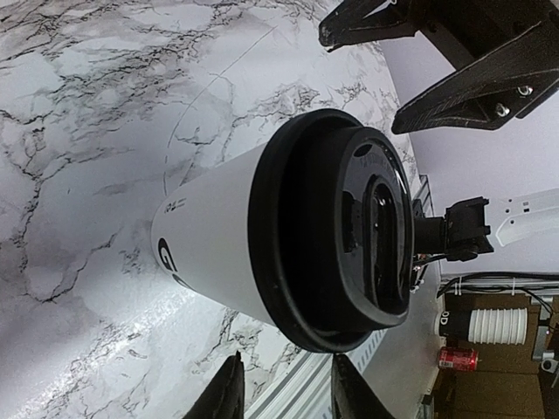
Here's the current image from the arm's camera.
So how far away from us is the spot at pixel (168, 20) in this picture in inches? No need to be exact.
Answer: 7 inches
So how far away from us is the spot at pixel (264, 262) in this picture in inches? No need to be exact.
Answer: 3 inches
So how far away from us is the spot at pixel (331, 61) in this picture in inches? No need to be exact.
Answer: 13 inches
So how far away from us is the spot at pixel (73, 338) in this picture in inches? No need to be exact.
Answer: 5 inches
